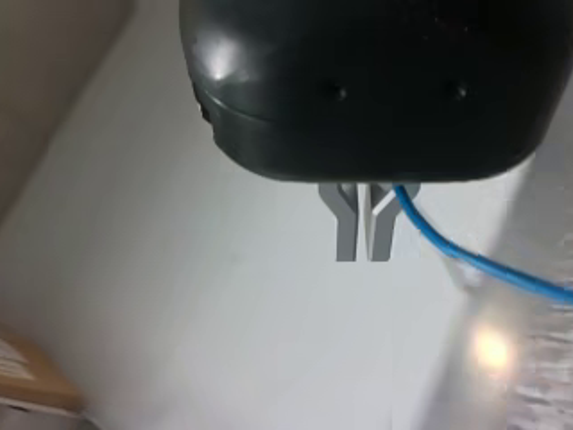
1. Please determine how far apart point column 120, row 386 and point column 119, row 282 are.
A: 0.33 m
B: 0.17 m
A
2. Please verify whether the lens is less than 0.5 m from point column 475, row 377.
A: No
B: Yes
B
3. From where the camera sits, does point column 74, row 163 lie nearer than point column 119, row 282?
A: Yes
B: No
B
